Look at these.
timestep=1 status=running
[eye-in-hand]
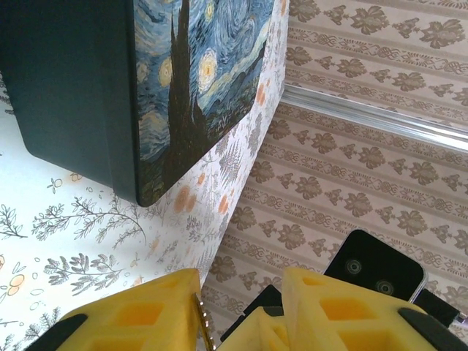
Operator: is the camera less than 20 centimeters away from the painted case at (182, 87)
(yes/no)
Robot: yes
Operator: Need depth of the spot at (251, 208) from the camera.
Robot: 77.8 centimeters
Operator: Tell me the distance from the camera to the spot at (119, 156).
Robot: 12.2 centimeters
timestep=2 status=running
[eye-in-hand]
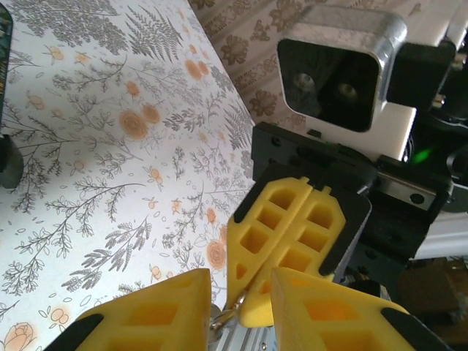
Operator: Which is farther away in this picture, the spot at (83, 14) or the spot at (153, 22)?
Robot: the spot at (153, 22)
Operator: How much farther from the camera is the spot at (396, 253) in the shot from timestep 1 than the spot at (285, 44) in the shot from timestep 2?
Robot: 3.8 centimeters
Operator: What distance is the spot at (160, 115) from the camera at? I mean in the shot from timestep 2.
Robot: 39.9 centimeters
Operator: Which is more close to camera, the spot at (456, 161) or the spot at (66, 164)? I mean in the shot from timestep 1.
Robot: the spot at (66, 164)
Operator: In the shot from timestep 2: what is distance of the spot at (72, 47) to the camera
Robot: 31.5 centimeters
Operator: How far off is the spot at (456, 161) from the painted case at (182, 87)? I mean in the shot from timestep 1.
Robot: 87.1 centimeters
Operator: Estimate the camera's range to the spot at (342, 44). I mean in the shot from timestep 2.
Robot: 9.8 centimeters
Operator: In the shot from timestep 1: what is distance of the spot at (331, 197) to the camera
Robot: 76.4 centimeters
